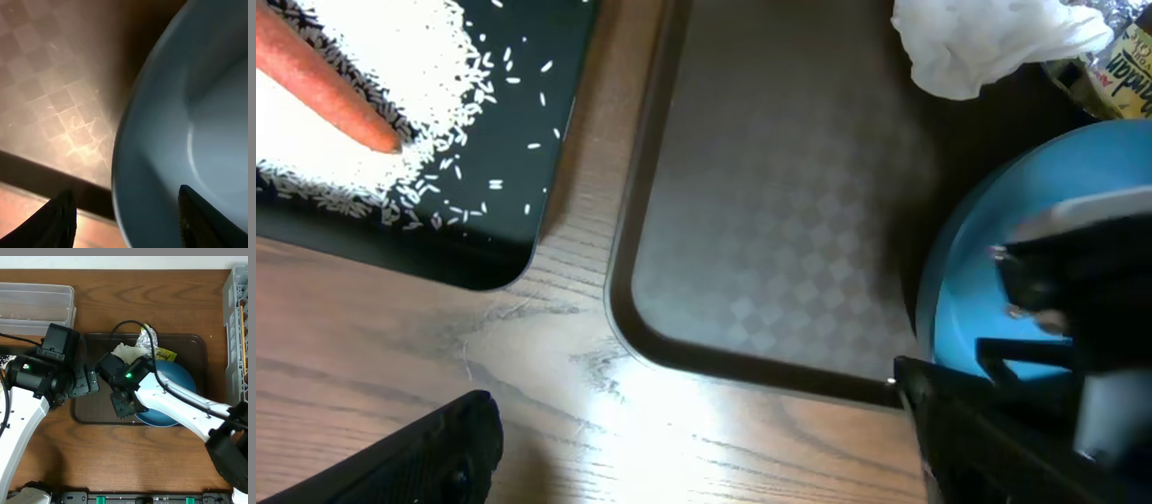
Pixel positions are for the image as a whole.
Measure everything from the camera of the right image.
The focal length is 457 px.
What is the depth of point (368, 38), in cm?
22.9
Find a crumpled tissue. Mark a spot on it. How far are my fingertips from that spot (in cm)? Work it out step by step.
Where the fingertips would meet: pixel (702, 414), depth: about 9.5 cm
Crumpled tissue: pixel (984, 41), depth: about 24.2 cm
Ahead = object depth - fingertip depth = 24.2 - 9.5 = 14.7 cm
Right of the fingertips: about 15.0 cm
Down from the fingertips: about -14.8 cm
Straight-line distance = sqrt(ahead^2 + right^2 + down^2) = sqrt(14.7^2 + 15.0^2 + (-14.8)^2) = 25.7 cm
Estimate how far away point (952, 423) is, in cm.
8.1
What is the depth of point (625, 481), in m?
0.293
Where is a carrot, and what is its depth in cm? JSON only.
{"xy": [319, 70], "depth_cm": 21.4}
